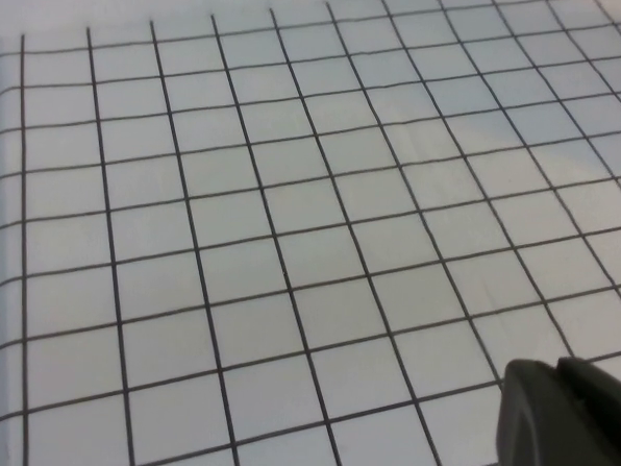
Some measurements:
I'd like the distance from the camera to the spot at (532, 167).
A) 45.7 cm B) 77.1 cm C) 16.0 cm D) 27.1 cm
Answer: A
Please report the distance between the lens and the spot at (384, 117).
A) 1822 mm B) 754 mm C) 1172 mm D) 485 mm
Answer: D
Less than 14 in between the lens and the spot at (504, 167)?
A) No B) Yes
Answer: A
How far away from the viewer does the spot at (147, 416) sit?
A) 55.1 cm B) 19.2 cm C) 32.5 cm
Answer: C
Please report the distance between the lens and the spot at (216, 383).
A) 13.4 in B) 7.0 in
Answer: A
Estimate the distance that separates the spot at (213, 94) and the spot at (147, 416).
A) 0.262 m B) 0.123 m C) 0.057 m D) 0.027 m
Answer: A
